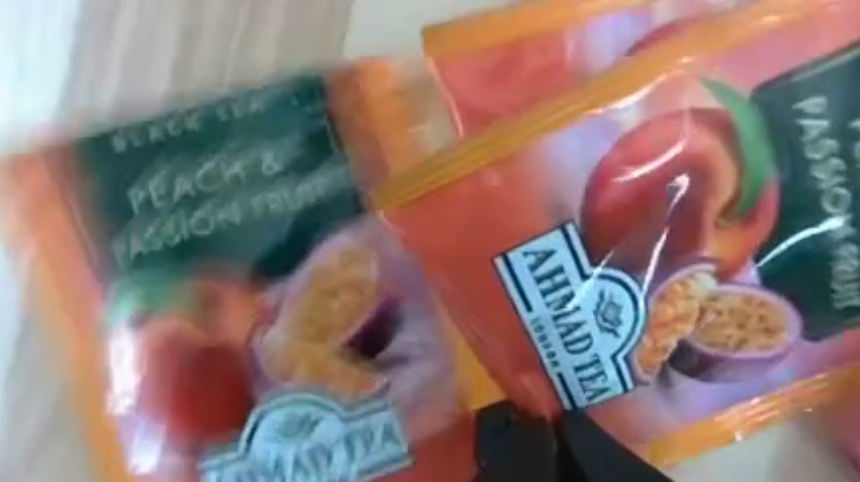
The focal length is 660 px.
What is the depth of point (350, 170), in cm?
10.4
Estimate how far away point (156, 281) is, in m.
0.10
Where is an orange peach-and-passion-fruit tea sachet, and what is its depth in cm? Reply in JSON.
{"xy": [683, 238], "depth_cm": 10.2}
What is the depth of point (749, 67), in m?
0.10
